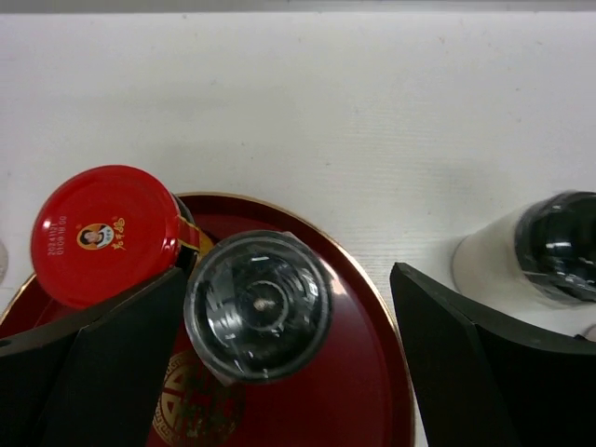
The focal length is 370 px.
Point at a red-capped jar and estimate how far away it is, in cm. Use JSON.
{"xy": [110, 228], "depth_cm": 15.7}
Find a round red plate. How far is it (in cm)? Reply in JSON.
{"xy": [348, 399], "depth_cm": 26.1}
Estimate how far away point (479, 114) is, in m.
0.323
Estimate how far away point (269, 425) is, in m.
0.258
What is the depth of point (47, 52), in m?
0.349
